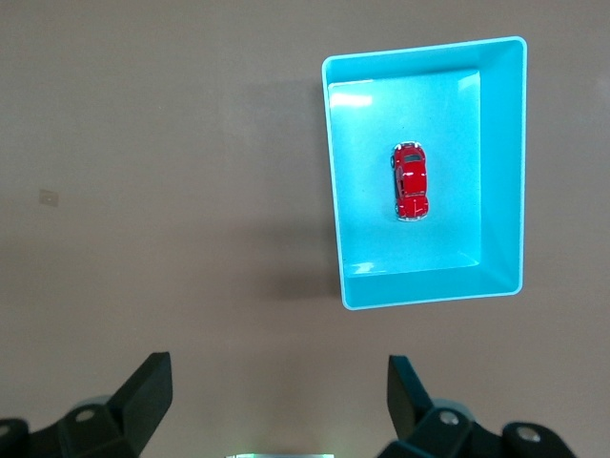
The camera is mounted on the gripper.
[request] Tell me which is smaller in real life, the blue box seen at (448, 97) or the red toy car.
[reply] red toy car
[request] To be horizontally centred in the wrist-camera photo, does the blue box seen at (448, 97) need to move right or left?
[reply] left
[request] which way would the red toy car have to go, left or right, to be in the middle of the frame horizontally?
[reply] left
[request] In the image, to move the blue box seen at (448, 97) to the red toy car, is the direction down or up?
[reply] down
